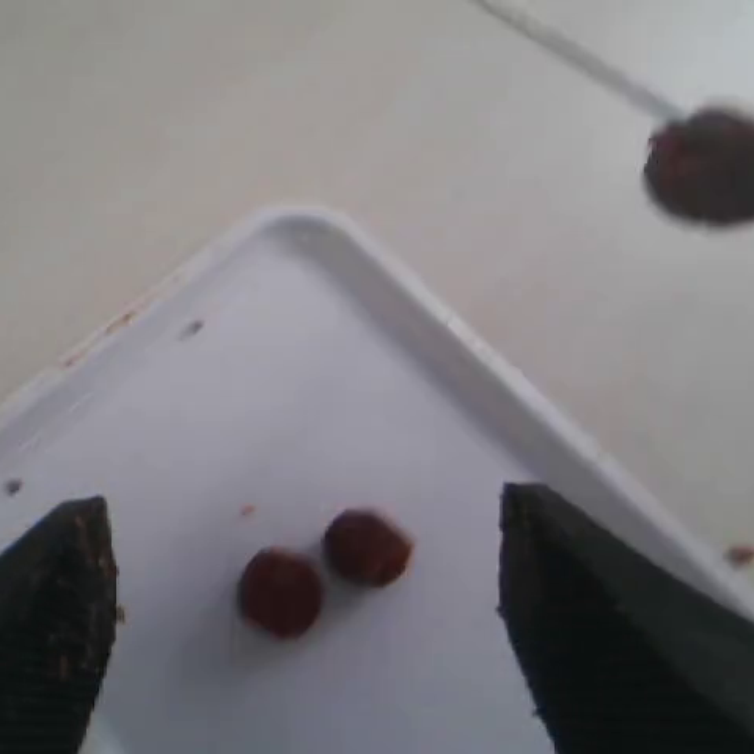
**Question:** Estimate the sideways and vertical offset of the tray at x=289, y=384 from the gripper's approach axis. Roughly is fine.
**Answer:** left 2 mm and down 38 mm

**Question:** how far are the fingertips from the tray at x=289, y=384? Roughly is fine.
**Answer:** 155 mm

